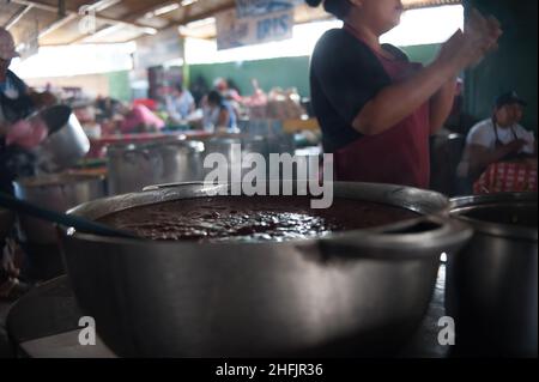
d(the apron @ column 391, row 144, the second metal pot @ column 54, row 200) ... 2.43 m
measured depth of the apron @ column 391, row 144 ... 2.32 m
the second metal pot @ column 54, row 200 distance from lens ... 4.16 m
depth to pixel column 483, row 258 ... 1.58 m
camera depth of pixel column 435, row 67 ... 2.06 m
